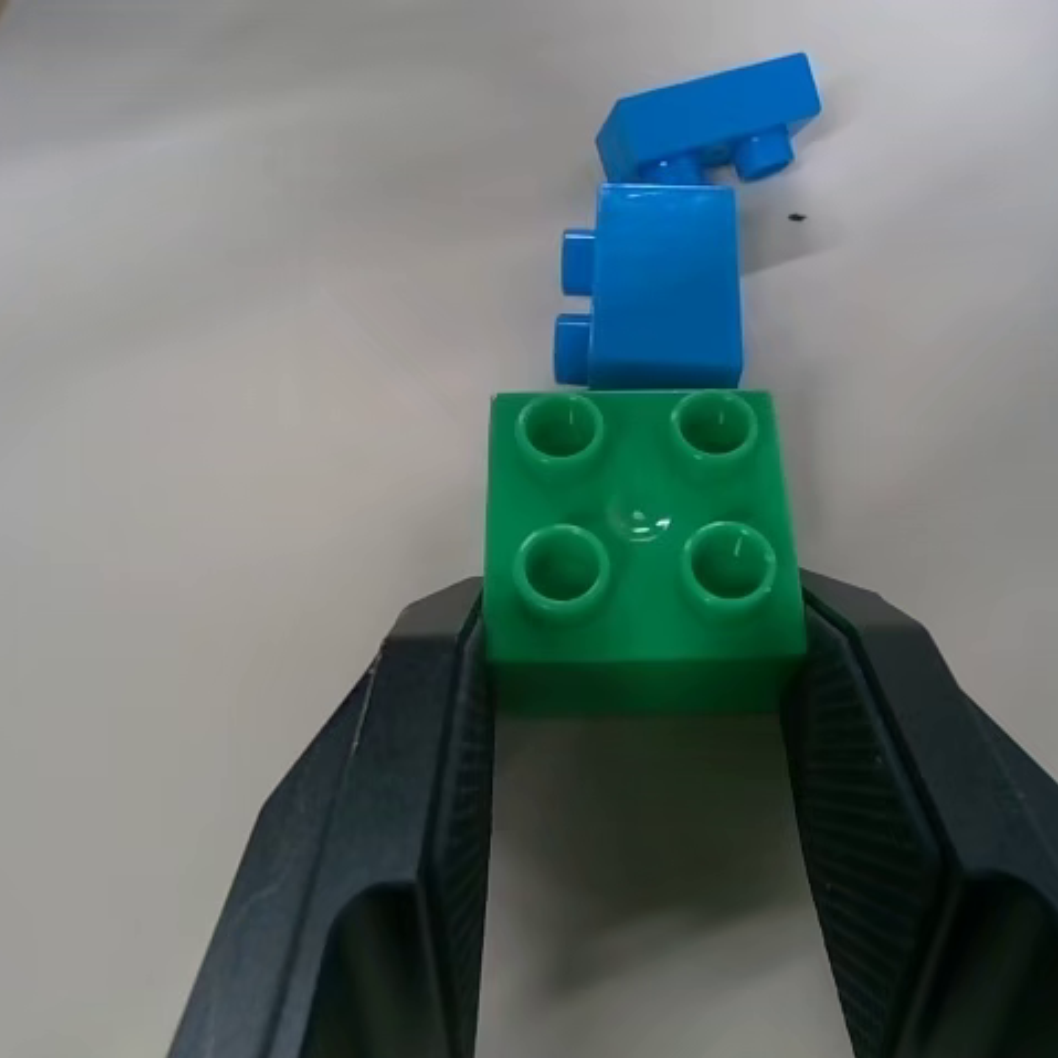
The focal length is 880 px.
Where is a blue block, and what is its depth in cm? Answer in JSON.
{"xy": [738, 115], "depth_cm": 12.7}
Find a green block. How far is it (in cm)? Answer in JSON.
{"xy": [639, 540], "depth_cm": 8.4}
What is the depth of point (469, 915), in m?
0.070
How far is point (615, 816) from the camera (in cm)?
9.2
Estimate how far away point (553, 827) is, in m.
0.091
